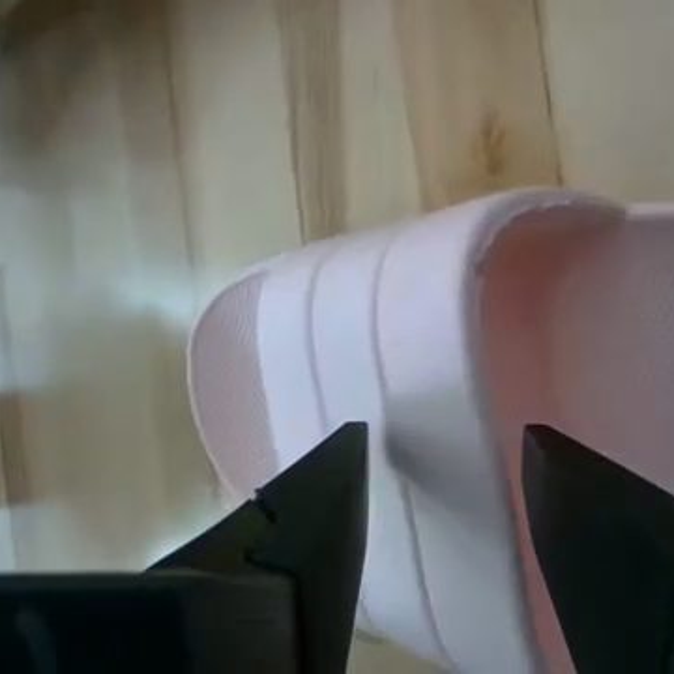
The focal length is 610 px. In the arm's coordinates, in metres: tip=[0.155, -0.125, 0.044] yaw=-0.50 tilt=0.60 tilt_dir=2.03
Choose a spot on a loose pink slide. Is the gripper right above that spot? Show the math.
Loose pink slide: pixel (630, 356)
Going straight down, the gripper lands at: (452, 447)
Offset right in the picture ≈ 0.024 m
Offset up in the picture ≈ 0.015 m
Picture right, in the arm's axes = (cos(yaw), sin(yaw)) = (cos(-0.50), sin(-0.50)) = (0.878, -0.479)
Picture up, in the arm's axes = (-sin(yaw), cos(yaw)) = (0.479, 0.878)
Move = offset right · picture right + offset up · picture up = 0.024 · (0.878, -0.479) + 0.015 · (0.479, 0.878) = (0.028, 0.002) m
Goal = tip + move = (0.155, -0.125) + (0.028, 0.002) = (0.183, -0.123) m
Distance to move = √(0.028² + 0.002²) = 0.028 m
Lined up (within 0.02 m)? 0.028 ≥ 0.02, so no
